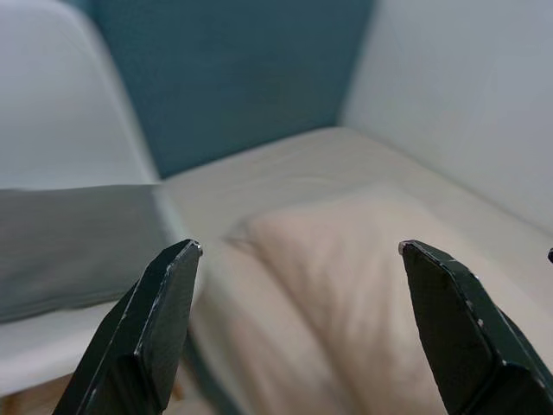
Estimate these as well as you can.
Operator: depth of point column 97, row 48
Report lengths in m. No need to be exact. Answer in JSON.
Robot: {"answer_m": 0.66}
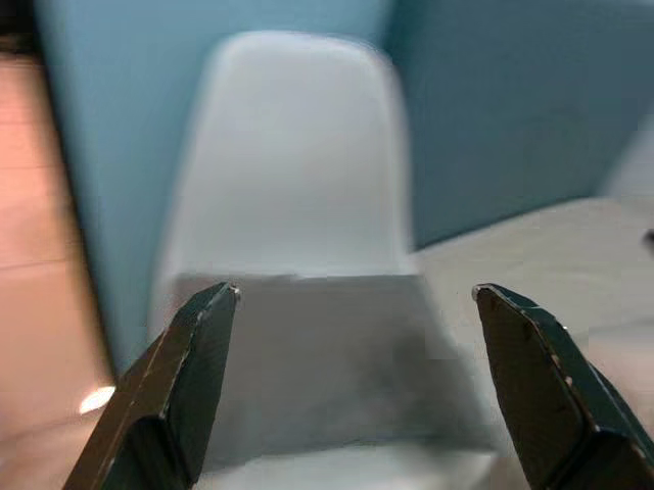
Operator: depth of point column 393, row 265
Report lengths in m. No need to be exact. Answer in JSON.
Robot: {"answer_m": 0.71}
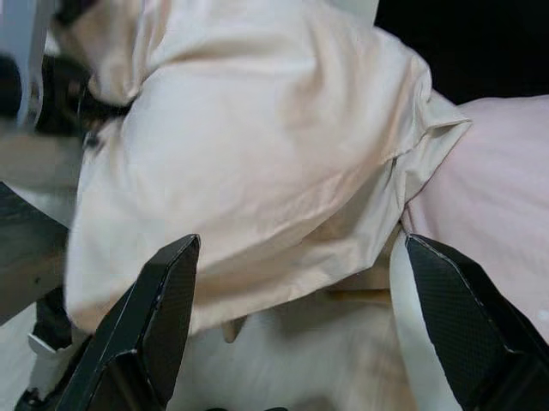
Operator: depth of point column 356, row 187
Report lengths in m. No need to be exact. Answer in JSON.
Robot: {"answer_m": 0.29}
